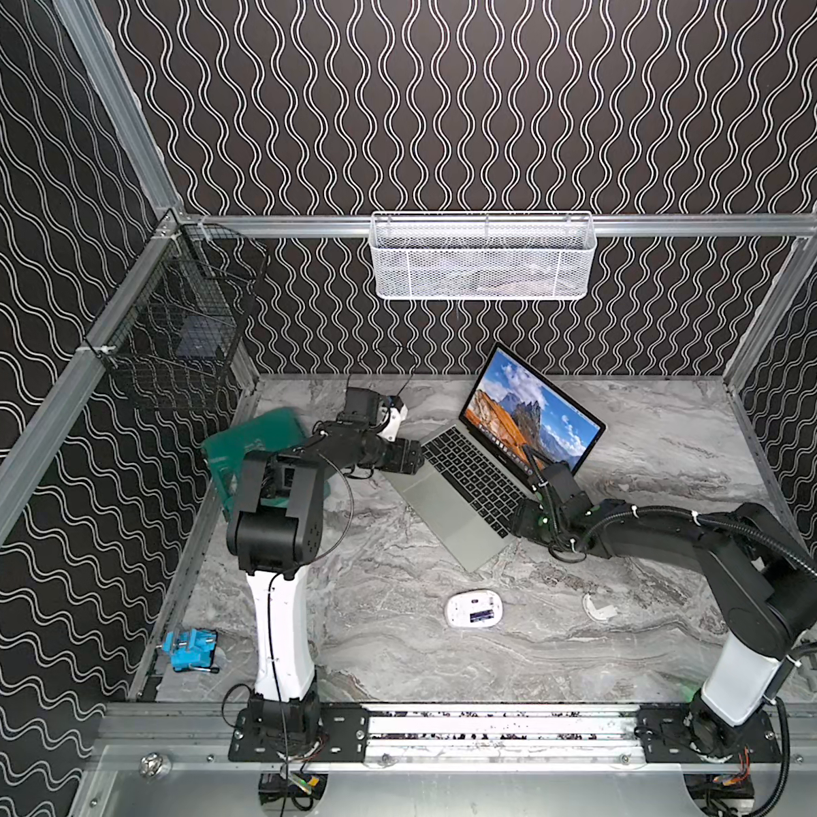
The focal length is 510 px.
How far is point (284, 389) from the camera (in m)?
1.21
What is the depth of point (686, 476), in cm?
105.1
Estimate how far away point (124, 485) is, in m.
0.81
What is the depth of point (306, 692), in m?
0.67
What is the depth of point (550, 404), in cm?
97.4
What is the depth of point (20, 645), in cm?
61.9
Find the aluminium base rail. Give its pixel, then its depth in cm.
(387, 737), 76.8 cm
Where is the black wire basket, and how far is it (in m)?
(187, 318), 1.004 m
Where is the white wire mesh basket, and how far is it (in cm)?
(432, 255), 104.0 cm
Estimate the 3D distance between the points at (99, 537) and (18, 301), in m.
0.35
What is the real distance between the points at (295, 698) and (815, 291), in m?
1.14
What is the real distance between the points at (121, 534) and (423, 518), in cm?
50.1
